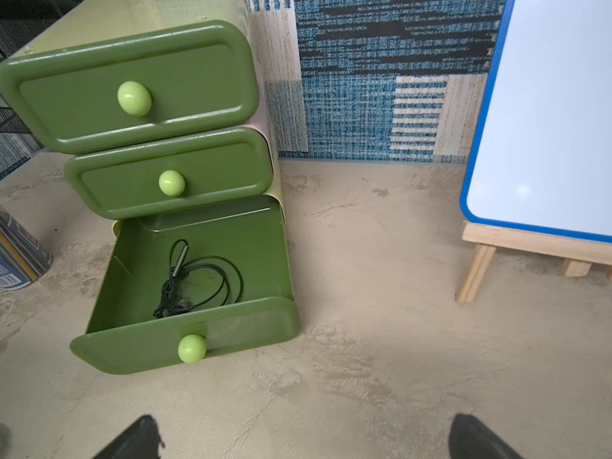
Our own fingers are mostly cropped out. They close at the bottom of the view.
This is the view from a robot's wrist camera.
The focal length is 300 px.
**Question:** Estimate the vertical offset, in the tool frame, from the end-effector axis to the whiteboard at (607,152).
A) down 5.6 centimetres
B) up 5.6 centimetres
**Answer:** B) up 5.6 centimetres

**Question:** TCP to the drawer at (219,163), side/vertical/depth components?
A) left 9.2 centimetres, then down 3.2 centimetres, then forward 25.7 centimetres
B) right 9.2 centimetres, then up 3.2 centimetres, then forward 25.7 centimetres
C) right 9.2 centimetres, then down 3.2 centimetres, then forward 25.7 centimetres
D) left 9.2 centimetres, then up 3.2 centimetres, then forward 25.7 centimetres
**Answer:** D) left 9.2 centimetres, then up 3.2 centimetres, then forward 25.7 centimetres

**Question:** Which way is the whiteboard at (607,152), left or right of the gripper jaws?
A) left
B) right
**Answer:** B) right

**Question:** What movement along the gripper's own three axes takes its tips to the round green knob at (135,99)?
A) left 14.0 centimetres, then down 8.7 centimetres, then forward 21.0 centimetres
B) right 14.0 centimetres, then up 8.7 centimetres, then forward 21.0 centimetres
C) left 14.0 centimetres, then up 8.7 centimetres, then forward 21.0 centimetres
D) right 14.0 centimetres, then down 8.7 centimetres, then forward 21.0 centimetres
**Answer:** C) left 14.0 centimetres, then up 8.7 centimetres, then forward 21.0 centimetres

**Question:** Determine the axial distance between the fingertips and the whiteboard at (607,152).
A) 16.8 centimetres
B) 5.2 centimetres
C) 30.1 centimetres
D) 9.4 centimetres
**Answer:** A) 16.8 centimetres

